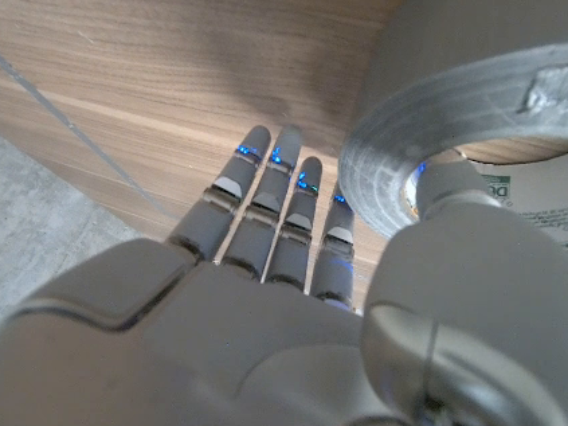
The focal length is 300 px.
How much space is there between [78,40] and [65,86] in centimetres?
6.1

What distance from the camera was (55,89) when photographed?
0.221 meters

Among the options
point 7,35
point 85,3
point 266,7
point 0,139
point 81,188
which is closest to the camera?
point 266,7

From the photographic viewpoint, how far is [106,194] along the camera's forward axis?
0.474 meters

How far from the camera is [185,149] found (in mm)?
235

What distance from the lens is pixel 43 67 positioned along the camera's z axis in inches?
8.02

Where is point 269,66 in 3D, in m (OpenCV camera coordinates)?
(-0.007, -0.063, 0.139)

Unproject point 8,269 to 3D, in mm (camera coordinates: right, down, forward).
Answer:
(-464, 88, 511)

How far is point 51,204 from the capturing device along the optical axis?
1.813 ft

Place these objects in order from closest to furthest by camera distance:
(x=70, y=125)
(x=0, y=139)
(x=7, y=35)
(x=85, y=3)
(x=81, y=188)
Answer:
1. (x=85, y=3)
2. (x=7, y=35)
3. (x=70, y=125)
4. (x=0, y=139)
5. (x=81, y=188)

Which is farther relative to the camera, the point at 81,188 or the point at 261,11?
the point at 81,188

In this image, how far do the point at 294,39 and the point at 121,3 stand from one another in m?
0.084

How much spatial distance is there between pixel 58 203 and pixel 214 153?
500 millimetres

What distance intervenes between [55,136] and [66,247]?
369mm

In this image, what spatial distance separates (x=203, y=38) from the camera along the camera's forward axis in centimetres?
13.8

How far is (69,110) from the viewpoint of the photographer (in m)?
0.245

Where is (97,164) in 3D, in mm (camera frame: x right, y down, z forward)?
(-213, -51, 343)

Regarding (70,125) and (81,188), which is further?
(81,188)

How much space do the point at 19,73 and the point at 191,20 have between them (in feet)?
0.580

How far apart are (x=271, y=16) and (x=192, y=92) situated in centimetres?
7.2

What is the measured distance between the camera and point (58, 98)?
0.762 feet

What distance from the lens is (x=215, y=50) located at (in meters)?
0.141
